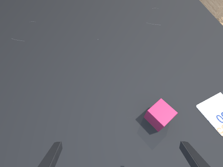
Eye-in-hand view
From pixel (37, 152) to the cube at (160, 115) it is 0.178 meters.
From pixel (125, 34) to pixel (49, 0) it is 0.267 meters.
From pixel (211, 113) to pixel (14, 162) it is 0.297 meters.
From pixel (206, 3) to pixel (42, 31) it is 2.247 meters.
